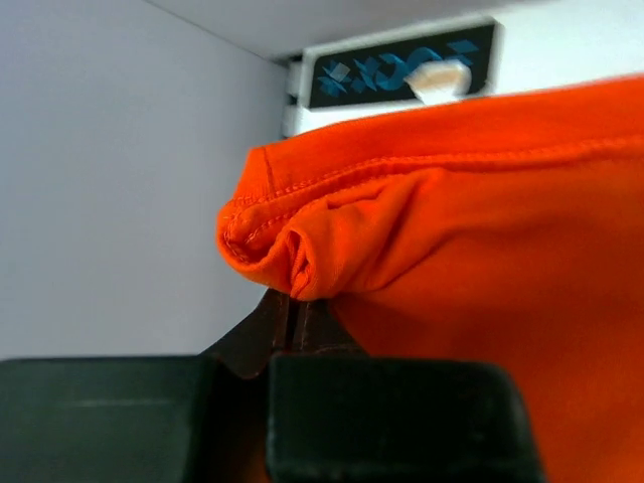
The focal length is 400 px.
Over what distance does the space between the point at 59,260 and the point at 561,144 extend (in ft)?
0.74

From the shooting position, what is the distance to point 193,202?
0.820ft

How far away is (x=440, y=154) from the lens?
0.14 m

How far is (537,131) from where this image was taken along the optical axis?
5.40 inches

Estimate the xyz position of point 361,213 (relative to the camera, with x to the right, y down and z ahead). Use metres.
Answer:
(0.016, -0.011, 0.134)

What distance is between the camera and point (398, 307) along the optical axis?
143 millimetres

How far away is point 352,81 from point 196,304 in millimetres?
170

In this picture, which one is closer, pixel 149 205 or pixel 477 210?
pixel 477 210

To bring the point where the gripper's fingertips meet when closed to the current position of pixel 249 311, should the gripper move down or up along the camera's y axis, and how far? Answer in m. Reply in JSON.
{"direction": "down", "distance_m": 0.032}

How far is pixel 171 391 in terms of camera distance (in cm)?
3.3

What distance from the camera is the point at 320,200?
0.447 feet

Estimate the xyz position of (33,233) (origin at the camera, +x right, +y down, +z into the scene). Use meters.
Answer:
(-0.135, -0.005, 0.187)

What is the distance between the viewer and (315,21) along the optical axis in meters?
0.21

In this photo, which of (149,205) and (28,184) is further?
(149,205)

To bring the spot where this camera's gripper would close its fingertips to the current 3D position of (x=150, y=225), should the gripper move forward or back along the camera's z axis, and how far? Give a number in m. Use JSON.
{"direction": "forward", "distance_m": 0.081}

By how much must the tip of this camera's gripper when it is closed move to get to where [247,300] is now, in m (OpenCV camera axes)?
(-0.044, 0.024, 0.142)

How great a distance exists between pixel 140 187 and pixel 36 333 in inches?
3.57

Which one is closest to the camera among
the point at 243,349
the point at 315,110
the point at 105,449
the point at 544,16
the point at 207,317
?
the point at 105,449

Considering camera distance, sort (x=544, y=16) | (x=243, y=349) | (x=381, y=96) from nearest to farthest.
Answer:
(x=243, y=349), (x=544, y=16), (x=381, y=96)

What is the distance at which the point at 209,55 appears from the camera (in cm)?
24.4

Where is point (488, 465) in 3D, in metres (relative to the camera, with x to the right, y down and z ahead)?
(0.013, 0.016, 0.029)

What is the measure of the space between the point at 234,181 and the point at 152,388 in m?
0.25

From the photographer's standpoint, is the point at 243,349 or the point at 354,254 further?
the point at 354,254

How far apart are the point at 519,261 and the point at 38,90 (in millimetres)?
219

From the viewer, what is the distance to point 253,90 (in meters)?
0.27

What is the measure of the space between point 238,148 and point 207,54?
6.0 centimetres

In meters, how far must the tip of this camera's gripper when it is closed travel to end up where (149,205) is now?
0.13
